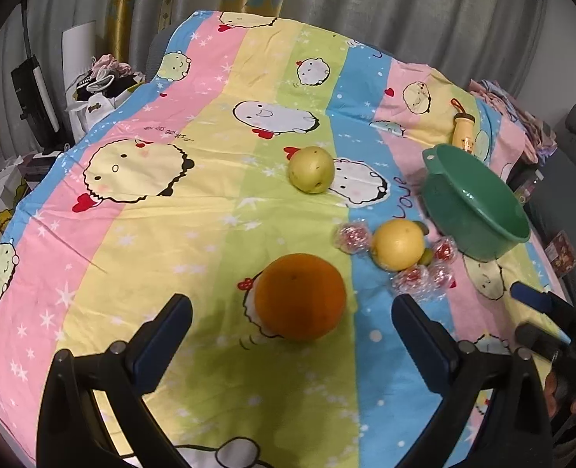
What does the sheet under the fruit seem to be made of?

Fabric

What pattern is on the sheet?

It has pastel stripes with white cartoon characters, stars and red hearts.

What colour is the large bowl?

Dark green

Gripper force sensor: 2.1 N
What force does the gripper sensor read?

The gripper force sensor reads 2.1 N.

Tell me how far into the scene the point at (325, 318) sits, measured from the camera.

roughly 14.4 cm

